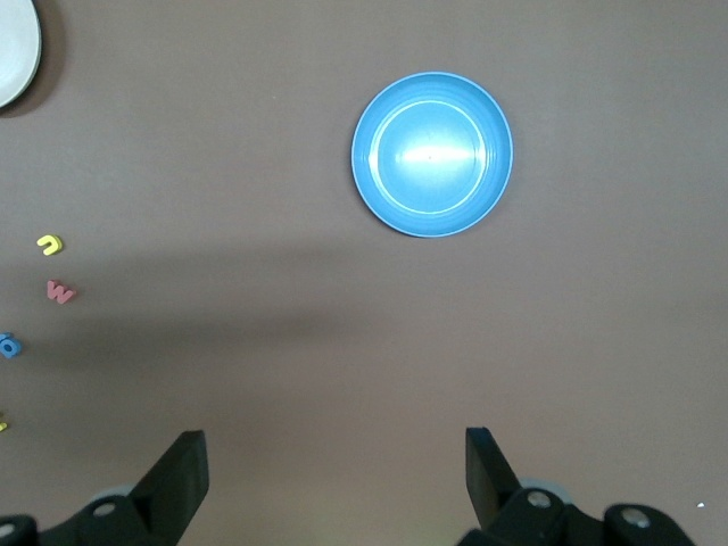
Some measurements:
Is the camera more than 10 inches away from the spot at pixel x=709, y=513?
Yes.
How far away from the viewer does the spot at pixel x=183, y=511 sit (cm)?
Roughly 13.1 centimeters.
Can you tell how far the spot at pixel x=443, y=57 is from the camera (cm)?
Roughly 53.5 centimeters.
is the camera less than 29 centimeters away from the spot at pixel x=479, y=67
No.
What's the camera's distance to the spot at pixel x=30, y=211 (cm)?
Roughly 57.9 centimeters.
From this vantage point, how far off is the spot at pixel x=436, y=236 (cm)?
Roughly 55.2 centimeters.
